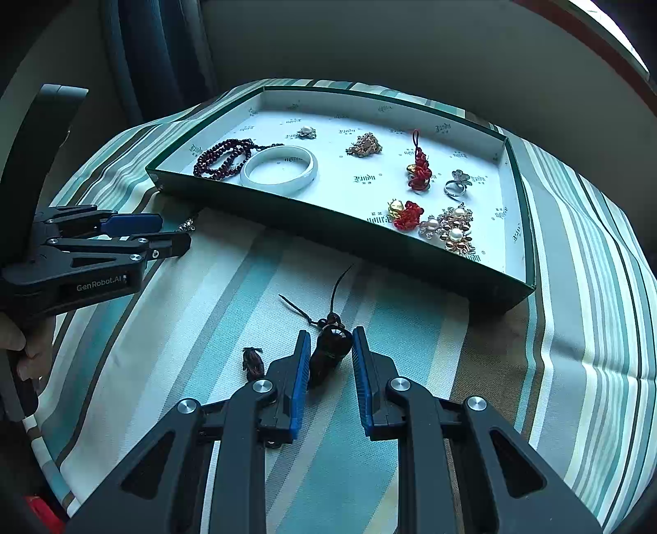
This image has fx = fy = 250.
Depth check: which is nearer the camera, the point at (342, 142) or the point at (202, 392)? The point at (202, 392)
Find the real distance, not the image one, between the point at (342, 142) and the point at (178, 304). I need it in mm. Roughly 216 mm
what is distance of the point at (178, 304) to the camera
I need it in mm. Roughly 148 mm
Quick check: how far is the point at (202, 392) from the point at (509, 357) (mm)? Roughly 187 mm
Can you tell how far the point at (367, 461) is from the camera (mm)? Roughly 102 mm
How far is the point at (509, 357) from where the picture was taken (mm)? Roughly 123 mm
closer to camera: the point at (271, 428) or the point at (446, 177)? The point at (271, 428)
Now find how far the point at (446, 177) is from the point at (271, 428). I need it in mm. Roughly 237 mm
